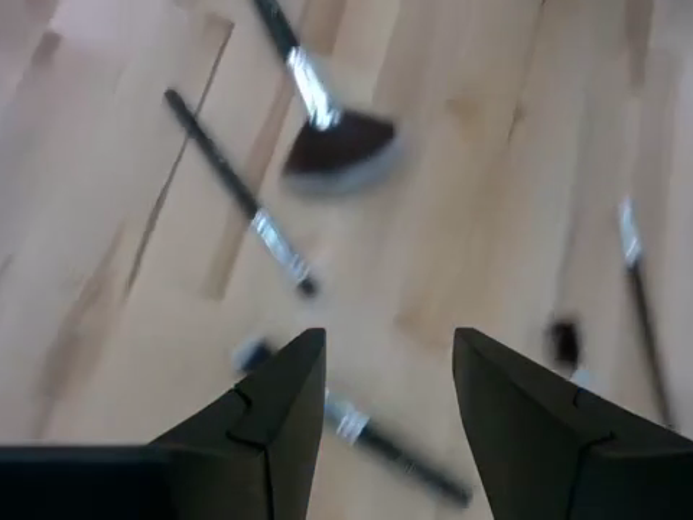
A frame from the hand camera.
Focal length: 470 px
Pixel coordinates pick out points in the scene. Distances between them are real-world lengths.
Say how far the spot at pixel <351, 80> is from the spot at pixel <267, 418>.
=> About 245 millimetres.
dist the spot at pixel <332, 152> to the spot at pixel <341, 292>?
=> About 74 millimetres.
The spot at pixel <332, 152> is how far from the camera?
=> About 247 millimetres.
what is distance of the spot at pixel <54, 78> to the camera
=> About 239 millimetres.
